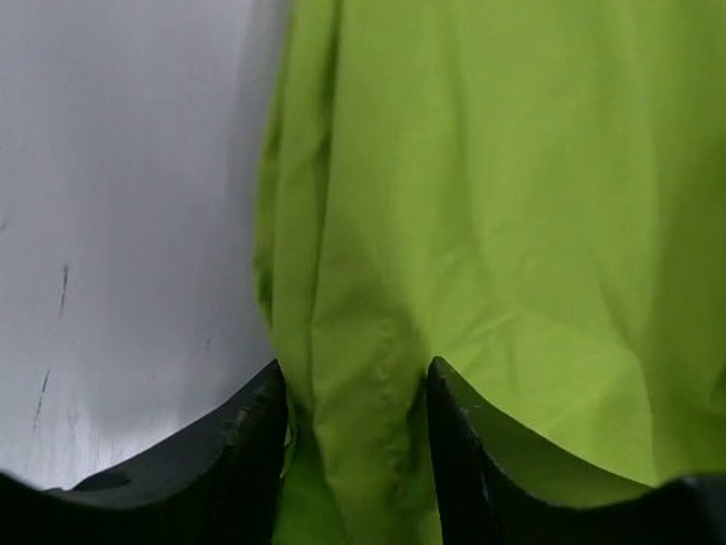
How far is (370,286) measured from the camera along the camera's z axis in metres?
0.128

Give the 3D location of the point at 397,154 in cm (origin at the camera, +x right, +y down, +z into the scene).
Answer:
(0.8, -2.6, 13.0)

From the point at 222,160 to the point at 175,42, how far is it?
0.083ft

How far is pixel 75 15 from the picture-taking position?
0.109 meters

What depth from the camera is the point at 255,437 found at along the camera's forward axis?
10.2 centimetres

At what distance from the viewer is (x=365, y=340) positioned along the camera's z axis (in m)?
0.128

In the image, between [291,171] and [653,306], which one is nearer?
[291,171]

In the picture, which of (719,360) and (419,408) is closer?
(419,408)

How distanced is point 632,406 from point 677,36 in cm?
10.7

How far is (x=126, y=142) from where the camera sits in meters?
0.119

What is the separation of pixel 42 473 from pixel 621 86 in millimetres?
178

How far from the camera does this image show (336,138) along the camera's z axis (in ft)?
0.415

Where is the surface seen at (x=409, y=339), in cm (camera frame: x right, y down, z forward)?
(1.0, 1.5, 13.1)

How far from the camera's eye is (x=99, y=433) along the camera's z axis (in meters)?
0.133

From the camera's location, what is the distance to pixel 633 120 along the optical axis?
16.1cm

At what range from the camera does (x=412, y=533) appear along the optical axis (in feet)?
0.420

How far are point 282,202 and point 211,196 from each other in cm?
1.6

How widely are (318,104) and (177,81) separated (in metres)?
0.030

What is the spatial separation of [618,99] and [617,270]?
0.048 metres

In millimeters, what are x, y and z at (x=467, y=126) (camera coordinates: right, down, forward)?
(25, -35, 141)

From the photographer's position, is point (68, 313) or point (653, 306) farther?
point (653, 306)
